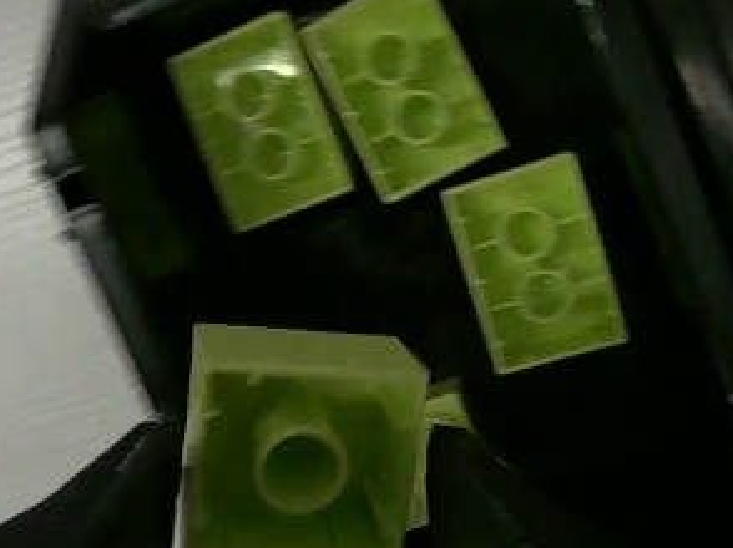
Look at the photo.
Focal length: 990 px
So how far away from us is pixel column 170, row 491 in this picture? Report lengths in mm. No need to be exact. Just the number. 142
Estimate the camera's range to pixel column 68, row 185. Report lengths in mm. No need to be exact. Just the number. 213
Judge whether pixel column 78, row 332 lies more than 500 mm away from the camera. no
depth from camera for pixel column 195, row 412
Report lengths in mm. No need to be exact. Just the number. 135
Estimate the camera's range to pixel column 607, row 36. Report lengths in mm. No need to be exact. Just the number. 188
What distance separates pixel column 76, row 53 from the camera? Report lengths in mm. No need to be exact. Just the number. 233
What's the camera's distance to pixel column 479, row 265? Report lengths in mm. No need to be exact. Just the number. 247
